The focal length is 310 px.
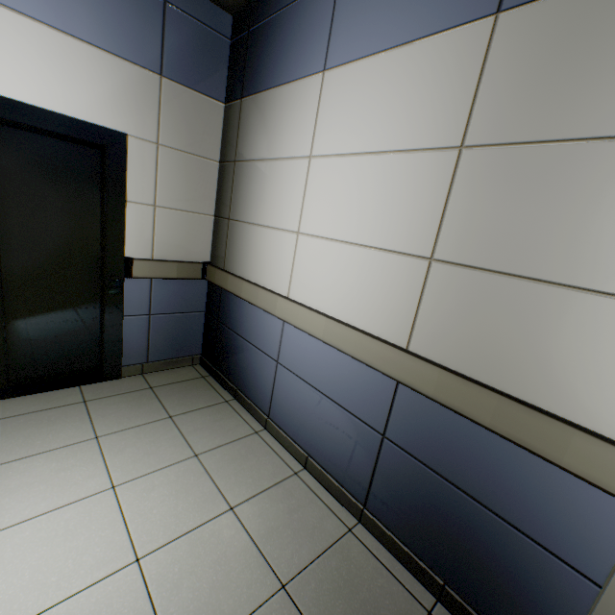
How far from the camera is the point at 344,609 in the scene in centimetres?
142

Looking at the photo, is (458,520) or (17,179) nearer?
(458,520)

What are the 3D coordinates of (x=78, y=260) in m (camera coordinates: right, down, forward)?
(-1.89, -0.38, 2.54)

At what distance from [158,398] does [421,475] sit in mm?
2211

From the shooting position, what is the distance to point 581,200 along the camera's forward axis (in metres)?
1.08

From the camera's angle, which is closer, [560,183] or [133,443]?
[560,183]

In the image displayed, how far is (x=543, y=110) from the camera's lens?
1.15m

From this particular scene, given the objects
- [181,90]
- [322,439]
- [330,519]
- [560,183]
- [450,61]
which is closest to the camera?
[560,183]

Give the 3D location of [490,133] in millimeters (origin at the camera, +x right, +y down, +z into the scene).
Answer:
(762, -726, 1279)

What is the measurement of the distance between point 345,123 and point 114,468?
2.55m

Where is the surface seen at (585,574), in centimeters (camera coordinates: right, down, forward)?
(102, 97, 112)

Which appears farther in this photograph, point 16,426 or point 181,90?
point 181,90

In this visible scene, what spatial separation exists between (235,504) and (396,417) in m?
1.09

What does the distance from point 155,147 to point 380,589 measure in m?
3.35

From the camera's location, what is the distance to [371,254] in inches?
68.3

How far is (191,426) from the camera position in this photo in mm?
2436

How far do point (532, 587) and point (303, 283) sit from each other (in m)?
1.85

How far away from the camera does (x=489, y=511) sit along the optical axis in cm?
135

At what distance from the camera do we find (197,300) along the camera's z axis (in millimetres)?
3215

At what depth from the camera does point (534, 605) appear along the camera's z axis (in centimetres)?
124

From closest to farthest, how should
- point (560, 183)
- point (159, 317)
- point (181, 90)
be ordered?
1. point (560, 183)
2. point (181, 90)
3. point (159, 317)

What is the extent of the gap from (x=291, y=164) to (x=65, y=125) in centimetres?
159

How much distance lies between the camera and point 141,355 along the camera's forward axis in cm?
300
